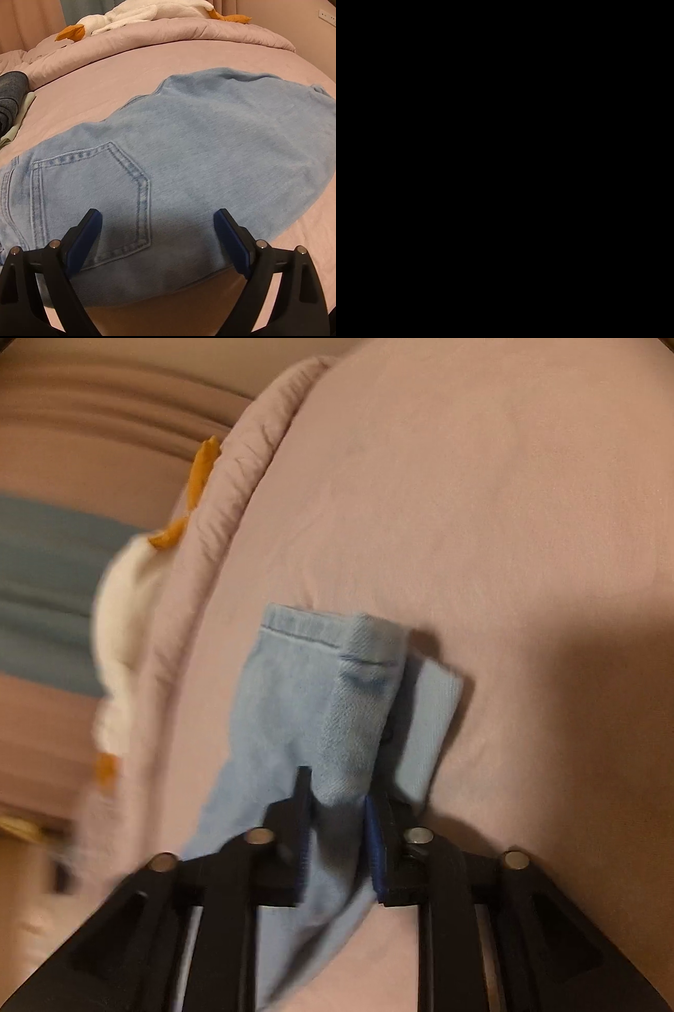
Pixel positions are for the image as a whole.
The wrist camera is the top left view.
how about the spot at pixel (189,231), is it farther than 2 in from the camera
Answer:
yes
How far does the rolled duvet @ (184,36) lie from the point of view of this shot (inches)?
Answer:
In this image, the depth of the rolled duvet @ (184,36) is roughly 14.7 in.
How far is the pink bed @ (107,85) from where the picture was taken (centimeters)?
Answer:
Measured from the camera, the pink bed @ (107,85) is 23.8 cm away.
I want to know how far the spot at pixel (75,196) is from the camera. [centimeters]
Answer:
From where the picture was taken, the spot at pixel (75,196) is about 11.8 cm away.
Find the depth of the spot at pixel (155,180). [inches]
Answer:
Looking through the camera, the spot at pixel (155,180) is about 4.9 in away.
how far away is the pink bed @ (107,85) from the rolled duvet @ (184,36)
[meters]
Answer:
The direct distance between the rolled duvet @ (184,36) and the pink bed @ (107,85) works out to 0.345 m.
